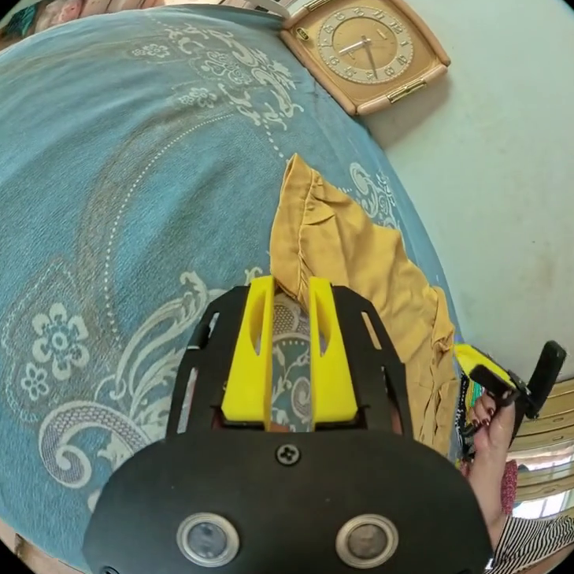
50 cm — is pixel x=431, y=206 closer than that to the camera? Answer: nope
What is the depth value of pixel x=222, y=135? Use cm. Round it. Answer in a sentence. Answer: From the viewpoint of this photo, pixel x=222, y=135 is 22 cm away.
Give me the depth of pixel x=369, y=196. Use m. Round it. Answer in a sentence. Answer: In camera coordinates, pixel x=369, y=196 has a depth of 0.46 m.
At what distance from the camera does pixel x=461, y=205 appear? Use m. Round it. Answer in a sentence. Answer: The camera is separated from pixel x=461, y=205 by 0.64 m.
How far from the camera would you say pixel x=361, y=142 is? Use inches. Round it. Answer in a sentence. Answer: In camera coordinates, pixel x=361, y=142 has a depth of 21 in.
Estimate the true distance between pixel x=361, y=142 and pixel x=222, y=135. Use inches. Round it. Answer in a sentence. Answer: A string stretched from pixel x=361, y=142 to pixel x=222, y=135 would measure 19 in.
